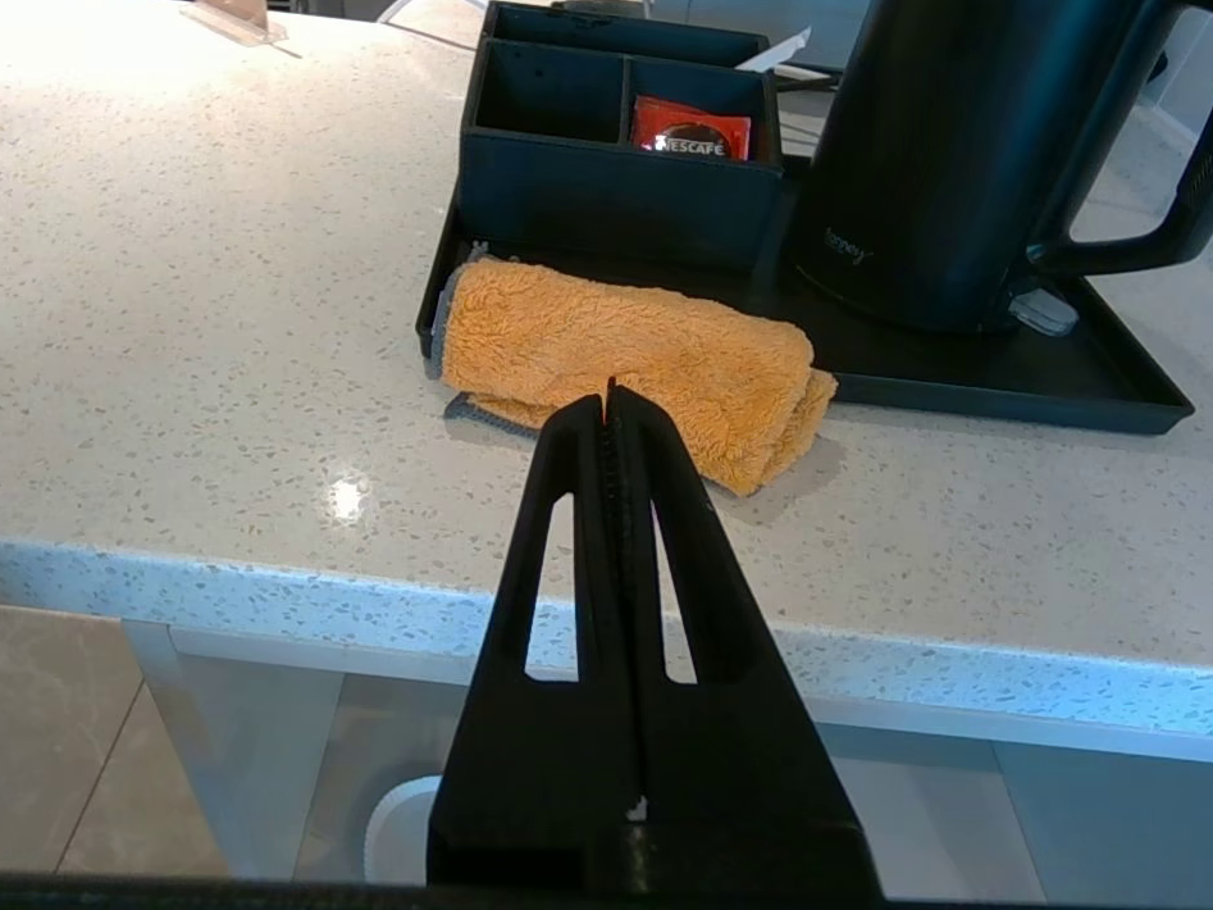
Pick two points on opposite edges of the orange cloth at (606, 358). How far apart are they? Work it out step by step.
Physical span ≈ 15.4 cm
Edge pixels: (447, 308), (819, 426)
Span in pixels = √((819 - 447)² + (426 - 308)²) = 390 px
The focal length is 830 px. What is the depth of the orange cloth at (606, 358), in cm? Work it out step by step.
Depth = focal length × physical span / span in pixels = 830 × 15.4 / 390 = 32.8 cm
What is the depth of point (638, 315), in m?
0.32
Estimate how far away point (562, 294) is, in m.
0.32
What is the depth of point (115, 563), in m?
0.28
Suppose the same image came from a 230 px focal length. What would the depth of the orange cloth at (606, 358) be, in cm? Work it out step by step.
Depth = focal length × physical span / span in pixels = 230 × 15.4 / 390 = 9.1 cm
